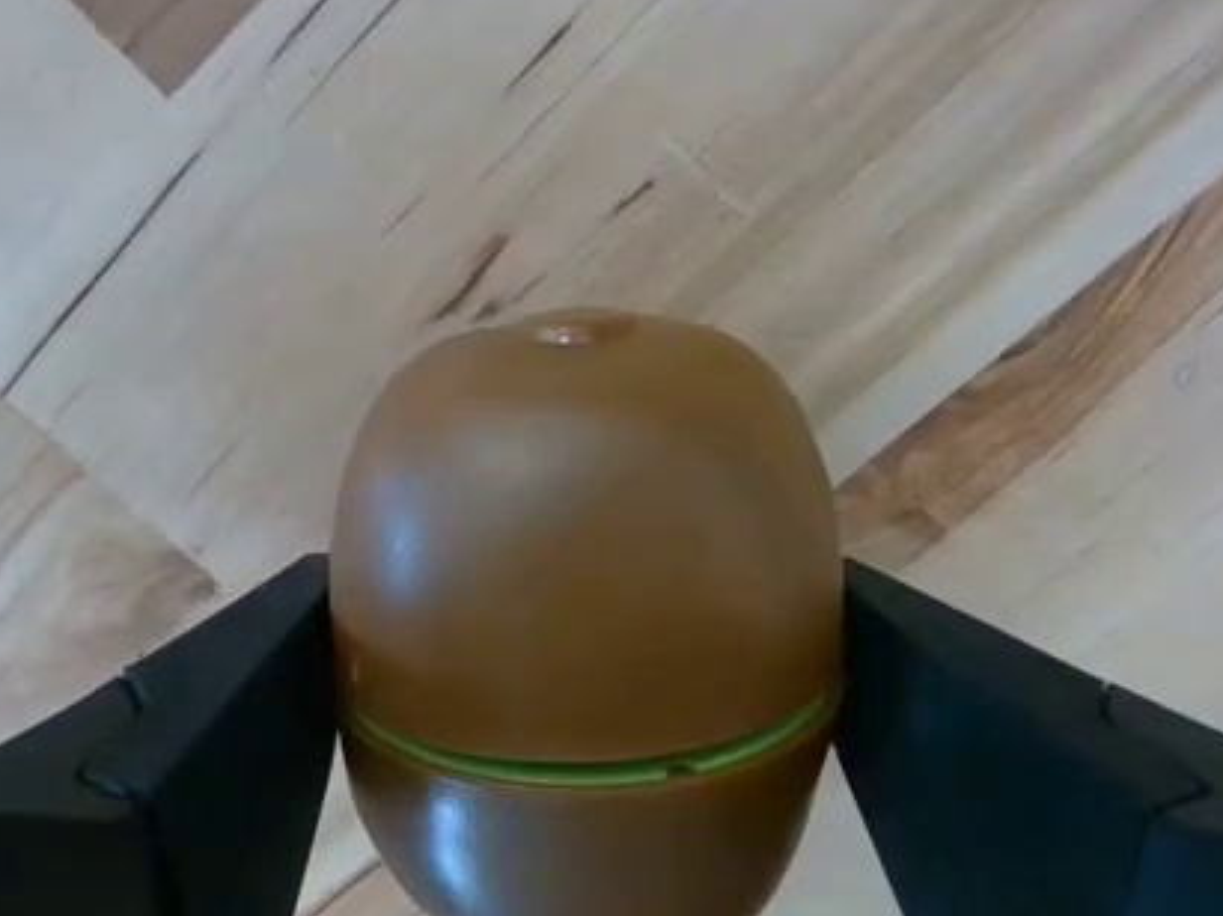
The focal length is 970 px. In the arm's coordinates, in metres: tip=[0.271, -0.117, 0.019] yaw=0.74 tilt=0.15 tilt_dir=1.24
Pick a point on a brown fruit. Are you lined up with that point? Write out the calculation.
Brown fruit: pixel (584, 545)
Spot straight below the gripper: (571, 609)
Gap right in the image ≈ -0.005 m
Gap up in the image ≈ 0.018 m
Image right, in the arm's axes = (cos(yaw), sin(yaw)) = (cos(0.74), sin(0.74)) = (0.738, 0.674)
Image up, in the arm's axes = (-sin(yaw), cos(yaw)) = (-0.674, 0.738)
Move = gap right × image right + gap up × image up = -0.005 × (0.738, 0.674) + 0.018 × (-0.674, 0.738) = (-0.016, 0.010) m
Goal = tip + move = (0.271, -0.117) + (-0.016, 0.010) = (0.255, -0.107) m
Length of the move = √((-0.016)² + 0.010²) = 0.019 m
Lined up (within 0.02 m)? 0.019 < 0.02, so yes
